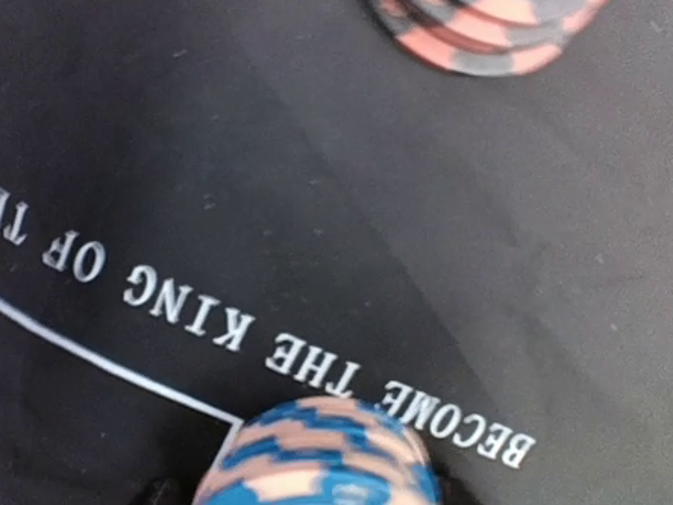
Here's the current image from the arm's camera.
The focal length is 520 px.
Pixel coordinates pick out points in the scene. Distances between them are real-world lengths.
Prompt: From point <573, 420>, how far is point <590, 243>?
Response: 3.6 centimeters

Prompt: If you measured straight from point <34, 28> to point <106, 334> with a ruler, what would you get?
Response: 5.6 centimeters

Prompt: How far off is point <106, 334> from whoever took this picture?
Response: 8.5 centimeters

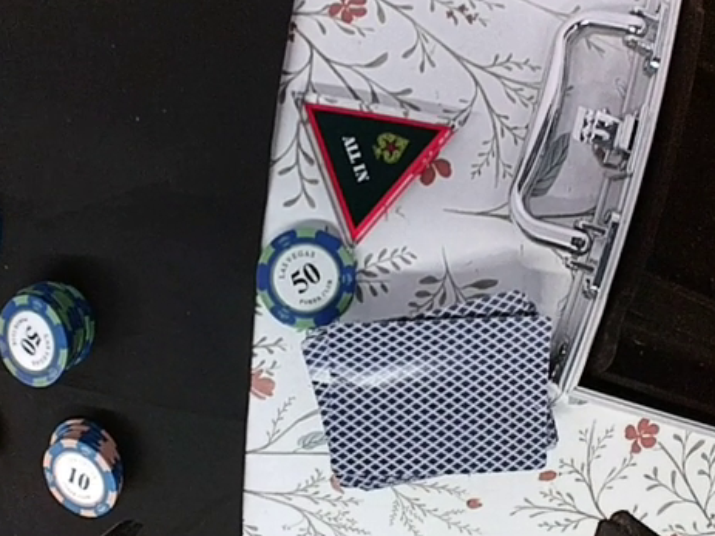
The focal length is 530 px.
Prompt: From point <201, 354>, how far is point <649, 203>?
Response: 19.0 centimeters

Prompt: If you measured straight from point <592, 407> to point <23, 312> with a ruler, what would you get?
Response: 25.2 centimeters

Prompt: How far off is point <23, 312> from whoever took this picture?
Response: 19.1 centimeters

